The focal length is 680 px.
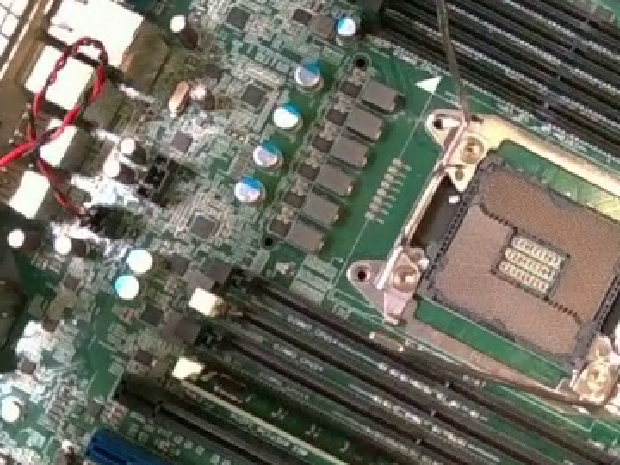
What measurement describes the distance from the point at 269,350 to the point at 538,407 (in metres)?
0.09

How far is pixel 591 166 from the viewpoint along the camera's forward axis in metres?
0.22

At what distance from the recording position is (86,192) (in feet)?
0.76

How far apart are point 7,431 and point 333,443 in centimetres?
10.9

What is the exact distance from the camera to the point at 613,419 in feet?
0.69

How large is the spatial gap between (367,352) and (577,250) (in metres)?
0.08

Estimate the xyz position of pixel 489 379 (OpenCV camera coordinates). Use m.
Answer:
(0.059, 0.048, 0.216)

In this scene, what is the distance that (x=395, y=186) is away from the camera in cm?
22.3

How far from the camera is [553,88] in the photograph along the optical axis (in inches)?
8.64

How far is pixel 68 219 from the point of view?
231 mm

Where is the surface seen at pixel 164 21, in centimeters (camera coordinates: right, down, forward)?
(-4.8, -7.0, 23.3)

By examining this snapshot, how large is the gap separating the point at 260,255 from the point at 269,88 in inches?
2.18

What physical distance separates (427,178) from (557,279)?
0.05 metres

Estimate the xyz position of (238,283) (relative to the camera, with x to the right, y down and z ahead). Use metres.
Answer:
(-0.022, 0.016, 0.211)

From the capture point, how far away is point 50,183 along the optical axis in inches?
8.50

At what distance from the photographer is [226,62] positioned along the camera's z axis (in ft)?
0.76

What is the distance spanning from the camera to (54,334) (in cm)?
22.9

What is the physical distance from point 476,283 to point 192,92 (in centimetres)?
10.9
